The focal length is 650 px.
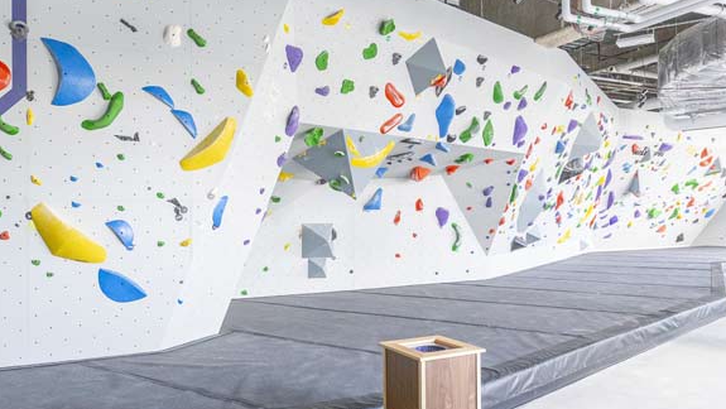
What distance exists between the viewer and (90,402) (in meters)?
3.09

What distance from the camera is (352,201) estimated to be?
7.76m

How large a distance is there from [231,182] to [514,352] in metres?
2.29

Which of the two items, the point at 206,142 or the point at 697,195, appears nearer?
the point at 206,142

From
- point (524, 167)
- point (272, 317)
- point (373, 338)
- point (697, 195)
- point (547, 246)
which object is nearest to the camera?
point (373, 338)

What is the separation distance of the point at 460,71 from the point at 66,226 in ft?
14.6

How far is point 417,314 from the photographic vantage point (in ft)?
19.2

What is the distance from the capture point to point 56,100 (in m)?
3.91

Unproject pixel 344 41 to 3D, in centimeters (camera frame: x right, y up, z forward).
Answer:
(-17, 144, 569)

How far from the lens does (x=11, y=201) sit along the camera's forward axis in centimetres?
377

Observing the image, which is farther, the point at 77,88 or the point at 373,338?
the point at 373,338

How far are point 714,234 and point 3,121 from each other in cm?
1661

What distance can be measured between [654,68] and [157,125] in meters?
10.6

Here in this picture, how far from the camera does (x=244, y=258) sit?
16.3ft

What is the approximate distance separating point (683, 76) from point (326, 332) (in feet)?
21.4

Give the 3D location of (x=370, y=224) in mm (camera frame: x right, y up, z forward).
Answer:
(82, -239, 7941)

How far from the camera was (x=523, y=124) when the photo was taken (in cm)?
825

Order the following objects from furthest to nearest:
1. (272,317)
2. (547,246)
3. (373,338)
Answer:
(547,246)
(272,317)
(373,338)

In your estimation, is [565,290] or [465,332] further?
[565,290]

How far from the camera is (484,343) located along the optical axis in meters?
4.41

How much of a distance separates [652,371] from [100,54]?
4.64 metres

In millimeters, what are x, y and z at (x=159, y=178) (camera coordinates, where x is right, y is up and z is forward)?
(-1359, 173, 4252)

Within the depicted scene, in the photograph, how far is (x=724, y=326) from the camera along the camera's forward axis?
23.6 ft
